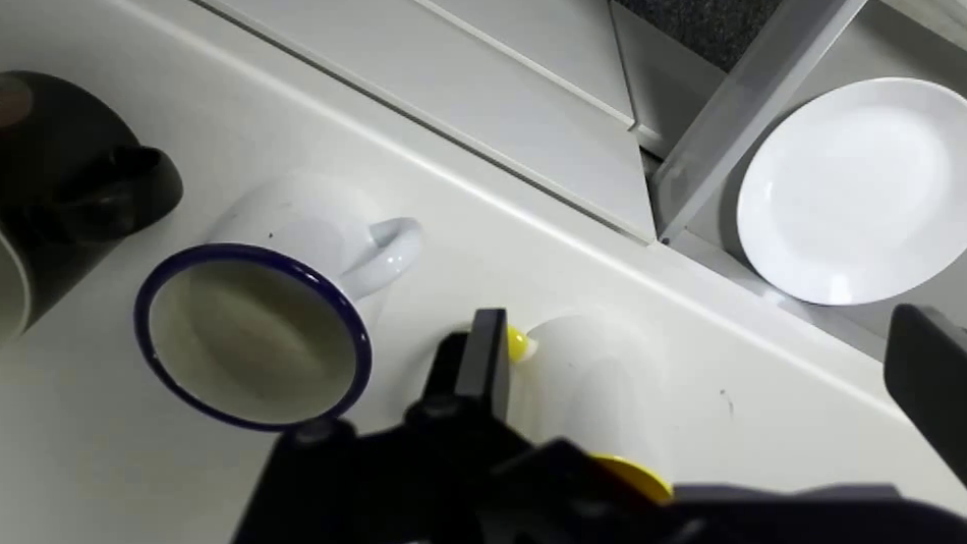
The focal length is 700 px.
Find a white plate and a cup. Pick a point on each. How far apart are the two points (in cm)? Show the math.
White plate: at (870, 183), depth ≈ 53.1 cm
Cup: at (260, 304), depth ≈ 34.7 cm
Offset in the image plane ≈ 39.5 cm
Depth offset = 53.1 - 34.7 = 18.4 cm
Straight-line distance = √(offset in the image plane² + depth offset²) = √(39.5² + 18.4²) = 43.6 cm
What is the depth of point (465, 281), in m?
0.354
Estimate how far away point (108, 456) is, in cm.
42.3
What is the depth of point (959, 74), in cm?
49.0
